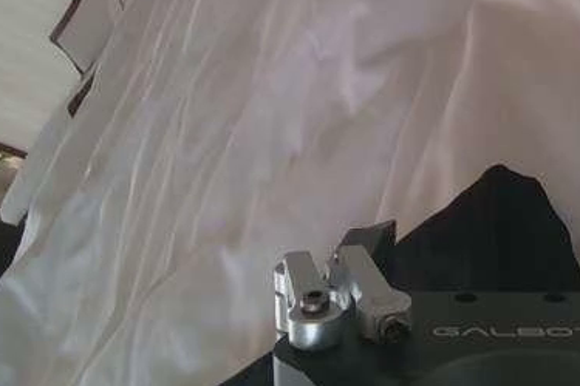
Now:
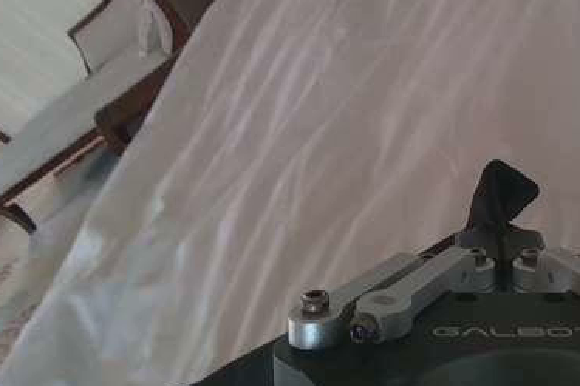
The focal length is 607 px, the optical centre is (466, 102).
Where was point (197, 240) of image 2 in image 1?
[114, 195]
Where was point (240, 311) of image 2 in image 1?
[138, 255]
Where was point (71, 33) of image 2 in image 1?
[54, 38]
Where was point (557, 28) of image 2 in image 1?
out of view
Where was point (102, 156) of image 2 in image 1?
hidden
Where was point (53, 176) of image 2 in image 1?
hidden
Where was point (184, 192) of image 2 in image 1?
[108, 152]
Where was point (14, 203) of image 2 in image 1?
hidden
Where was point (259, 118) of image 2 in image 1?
[169, 58]
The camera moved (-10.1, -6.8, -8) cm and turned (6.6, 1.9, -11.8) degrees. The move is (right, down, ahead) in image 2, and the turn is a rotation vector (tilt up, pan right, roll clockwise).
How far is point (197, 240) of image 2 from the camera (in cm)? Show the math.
Same point in image 1: (114, 195)
Lens distortion: small
With the camera's turn undone = (114, 195) rotated by (-6.6, -1.9, 11.8) degrees = (61, 190)
Disparity in x = 61 − 197 = -136 px
Pixels from centre = 61 − 466 = -405 px
Depth = (focal length × move right − pixels from centre × move ahead) ÷ disparity = (607 × (-10.1) − (-405) × (-8)) ÷ (-136) = (-6130.7 − 3240) ÷ (-136) = -9370.7 ÷ (-136) = 68.9 cm
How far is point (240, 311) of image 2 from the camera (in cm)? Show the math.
Same point in image 1: (138, 255)
Lens distortion: small
With the camera's turn undone = (138, 255) rotated by (-6.6, -1.9, 11.8) degrees = (68, 258)
Disparity in x = 68 − 240 = -172 px
Pixels from centre = 68 − 466 = -398 px
Depth = (focal length × move right − pixels from centre × move ahead) ÷ disparity = (607 × (-10.1) − (-398) × (-8)) ÷ (-172) = (-6130.7 − 3184) ÷ (-172) = -9314.7 ÷ (-172) = 54.2 cm
